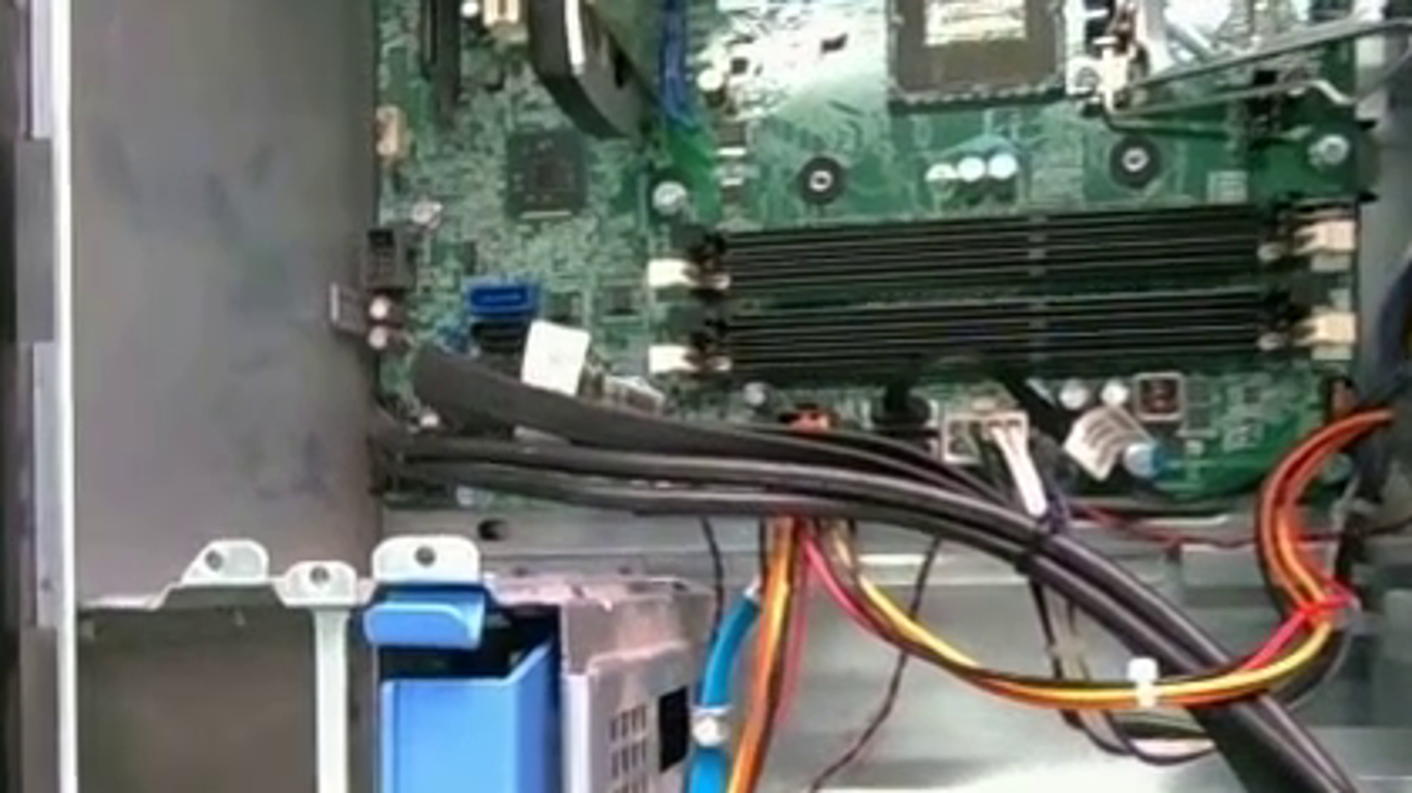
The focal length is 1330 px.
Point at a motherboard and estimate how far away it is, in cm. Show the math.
Location: (882, 92)
Endpoints: (382, 90), (1367, 130)
Apparent span = √((1367 − 382)² + (130 − 90)²) = 986 px
Actual span ≈ 24.5 cm
Distance = focal length × actual span ÷ apparent span = 1330 × 24.5 ÷ 986 = 33.0 cm
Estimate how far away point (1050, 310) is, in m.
0.31
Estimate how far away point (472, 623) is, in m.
0.20
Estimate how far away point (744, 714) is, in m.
0.28
